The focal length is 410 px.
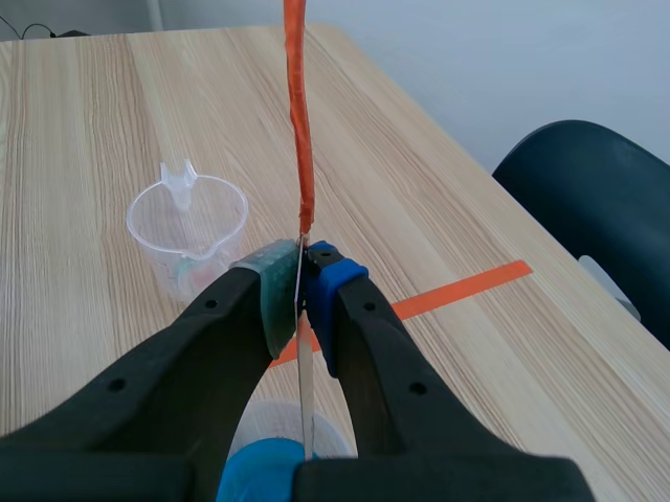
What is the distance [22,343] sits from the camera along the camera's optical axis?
333 mm

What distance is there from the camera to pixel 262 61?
2.269ft

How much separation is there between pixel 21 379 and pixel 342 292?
13.56 inches

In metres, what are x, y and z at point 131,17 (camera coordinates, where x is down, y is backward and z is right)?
(-0.679, -1.182, -0.615)

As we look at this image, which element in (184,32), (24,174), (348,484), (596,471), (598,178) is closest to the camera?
(348,484)

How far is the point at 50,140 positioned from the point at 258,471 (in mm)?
475

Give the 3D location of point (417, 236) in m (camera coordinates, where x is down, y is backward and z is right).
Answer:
(-0.013, -0.462, 0.085)

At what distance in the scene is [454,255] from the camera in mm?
450

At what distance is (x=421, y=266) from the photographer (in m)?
0.435

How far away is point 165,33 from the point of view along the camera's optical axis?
723 mm

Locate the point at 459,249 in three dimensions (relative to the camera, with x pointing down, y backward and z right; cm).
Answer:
(0.1, -45.6, 13.1)

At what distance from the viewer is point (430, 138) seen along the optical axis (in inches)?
23.44

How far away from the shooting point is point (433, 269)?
434 mm

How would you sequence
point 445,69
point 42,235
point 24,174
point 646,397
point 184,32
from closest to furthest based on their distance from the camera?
1. point 646,397
2. point 42,235
3. point 24,174
4. point 184,32
5. point 445,69

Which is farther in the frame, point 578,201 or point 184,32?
point 184,32

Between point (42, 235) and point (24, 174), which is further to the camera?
point (24, 174)

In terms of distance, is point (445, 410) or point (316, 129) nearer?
point (445, 410)

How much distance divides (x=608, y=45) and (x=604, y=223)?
0.526 m

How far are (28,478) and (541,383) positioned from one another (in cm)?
39.3

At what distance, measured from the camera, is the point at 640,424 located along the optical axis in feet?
1.134

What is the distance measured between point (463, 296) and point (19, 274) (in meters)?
0.423

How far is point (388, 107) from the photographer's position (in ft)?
2.095

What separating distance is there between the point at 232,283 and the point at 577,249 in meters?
0.561
